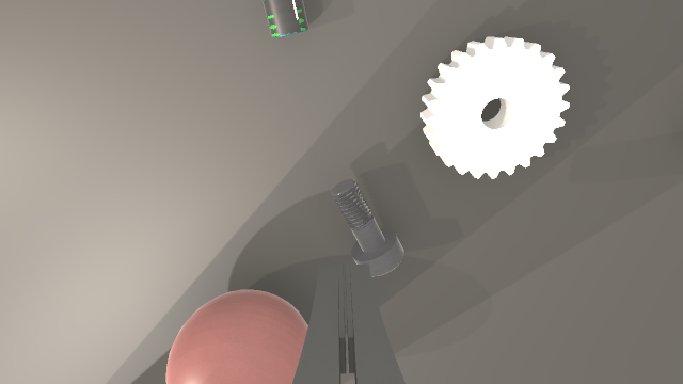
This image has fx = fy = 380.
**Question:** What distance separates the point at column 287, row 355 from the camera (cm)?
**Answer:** 16

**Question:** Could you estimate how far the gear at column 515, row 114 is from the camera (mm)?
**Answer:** 149

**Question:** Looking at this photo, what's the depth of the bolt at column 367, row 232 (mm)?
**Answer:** 166

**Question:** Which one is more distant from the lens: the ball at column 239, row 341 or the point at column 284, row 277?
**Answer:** point at column 284, row 277

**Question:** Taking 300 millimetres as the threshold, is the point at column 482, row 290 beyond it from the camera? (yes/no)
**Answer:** no

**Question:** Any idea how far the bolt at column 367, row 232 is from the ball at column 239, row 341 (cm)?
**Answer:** 7

